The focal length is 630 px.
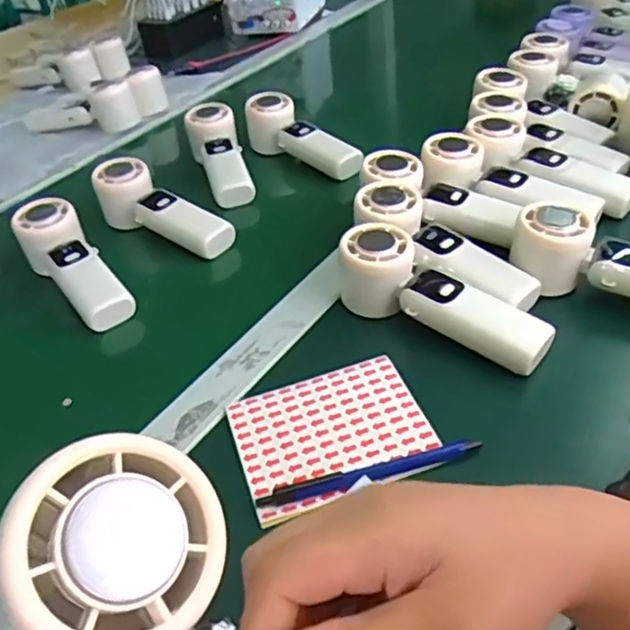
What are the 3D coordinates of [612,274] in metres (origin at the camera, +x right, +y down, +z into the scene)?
(0.211, -0.029, 0.451)

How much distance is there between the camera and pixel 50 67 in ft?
3.29

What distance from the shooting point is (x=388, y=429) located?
40.7cm

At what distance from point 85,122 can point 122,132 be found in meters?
0.05

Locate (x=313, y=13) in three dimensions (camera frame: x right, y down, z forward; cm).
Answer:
(-0.2, -55.0, 115.9)

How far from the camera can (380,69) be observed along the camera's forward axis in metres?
1.33

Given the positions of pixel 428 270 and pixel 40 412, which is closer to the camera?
pixel 428 270

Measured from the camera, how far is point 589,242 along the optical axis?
0.46 metres

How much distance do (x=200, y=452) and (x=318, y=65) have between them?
3.159 feet

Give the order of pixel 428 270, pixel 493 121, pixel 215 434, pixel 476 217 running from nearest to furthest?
pixel 215 434 → pixel 428 270 → pixel 476 217 → pixel 493 121

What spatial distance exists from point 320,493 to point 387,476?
0.04m

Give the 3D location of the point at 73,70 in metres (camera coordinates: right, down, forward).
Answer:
(-0.382, -0.387, 1.004)

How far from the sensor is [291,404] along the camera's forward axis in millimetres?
431

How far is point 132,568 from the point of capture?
0.521 feet

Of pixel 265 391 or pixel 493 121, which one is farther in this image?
pixel 493 121

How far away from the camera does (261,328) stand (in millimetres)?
501

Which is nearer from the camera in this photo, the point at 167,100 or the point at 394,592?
the point at 394,592

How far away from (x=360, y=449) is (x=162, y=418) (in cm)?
14.0

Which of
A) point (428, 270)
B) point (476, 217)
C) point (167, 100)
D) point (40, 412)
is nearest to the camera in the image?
point (428, 270)

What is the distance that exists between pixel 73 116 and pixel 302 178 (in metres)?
0.34

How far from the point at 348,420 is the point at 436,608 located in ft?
0.77

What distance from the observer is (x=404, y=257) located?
1.535ft

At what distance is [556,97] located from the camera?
2.381 feet
